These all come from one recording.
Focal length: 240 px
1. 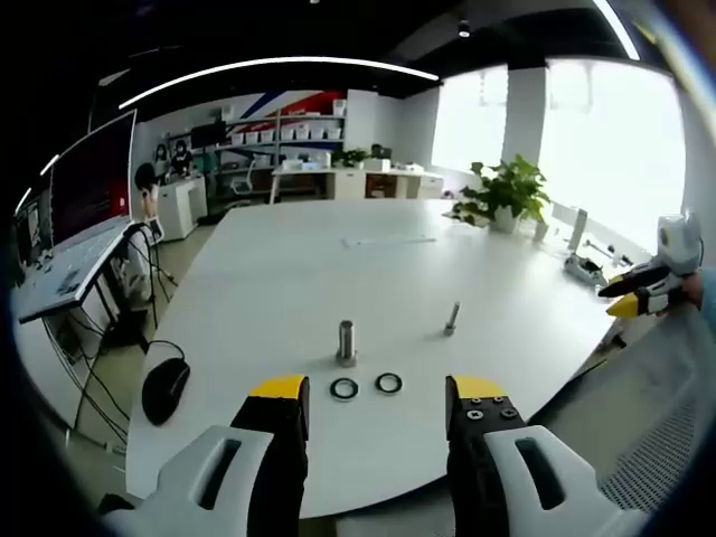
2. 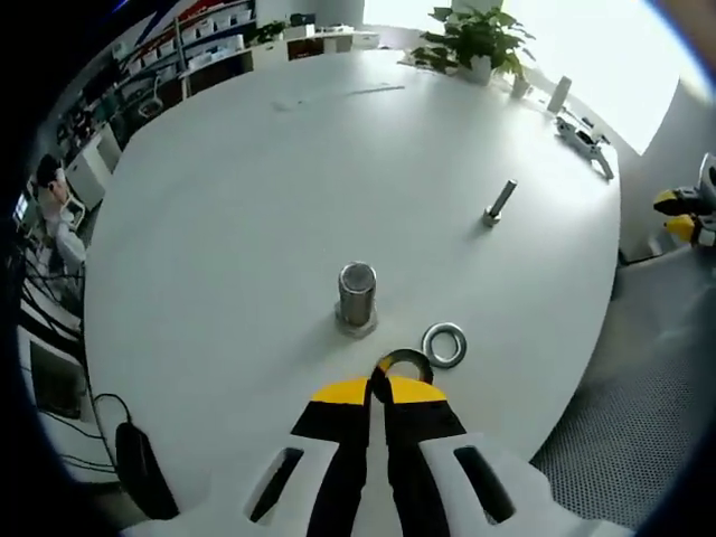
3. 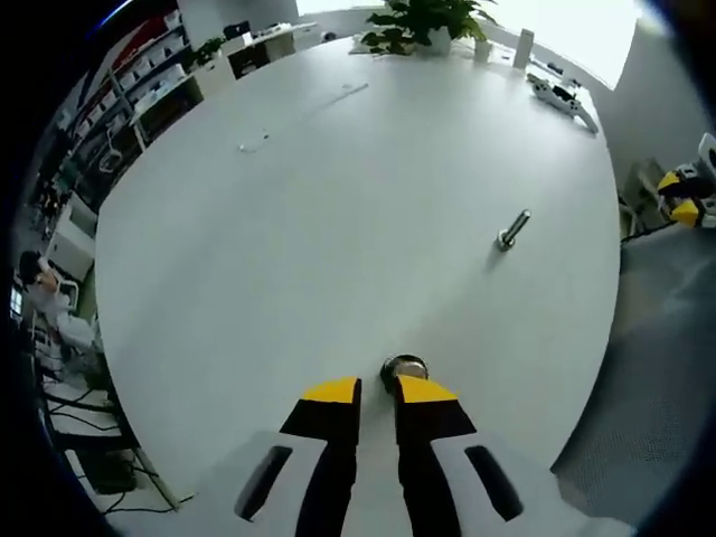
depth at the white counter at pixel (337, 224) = 24 centimetres
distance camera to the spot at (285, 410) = 17 centimetres
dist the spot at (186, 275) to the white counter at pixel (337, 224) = 21 centimetres
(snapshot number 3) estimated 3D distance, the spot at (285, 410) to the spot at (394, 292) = 15 centimetres
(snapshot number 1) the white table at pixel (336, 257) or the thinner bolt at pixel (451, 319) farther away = the white table
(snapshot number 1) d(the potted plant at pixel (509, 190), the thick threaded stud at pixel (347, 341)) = 91 centimetres
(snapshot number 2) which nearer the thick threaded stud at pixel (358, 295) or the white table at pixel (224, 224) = the thick threaded stud
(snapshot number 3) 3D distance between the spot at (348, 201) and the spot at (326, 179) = 5 centimetres
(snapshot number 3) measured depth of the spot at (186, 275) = 23 centimetres
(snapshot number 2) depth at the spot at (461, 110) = 40 centimetres
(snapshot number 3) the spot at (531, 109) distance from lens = 38 centimetres
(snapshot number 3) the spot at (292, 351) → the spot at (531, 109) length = 70 centimetres
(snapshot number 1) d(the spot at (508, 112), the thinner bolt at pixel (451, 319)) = 336 centimetres
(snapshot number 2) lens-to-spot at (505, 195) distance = 19 centimetres
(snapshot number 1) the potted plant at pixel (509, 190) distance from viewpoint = 83 centimetres
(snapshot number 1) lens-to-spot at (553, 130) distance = 172 centimetres
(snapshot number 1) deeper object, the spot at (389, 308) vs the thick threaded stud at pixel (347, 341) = the spot at (389, 308)
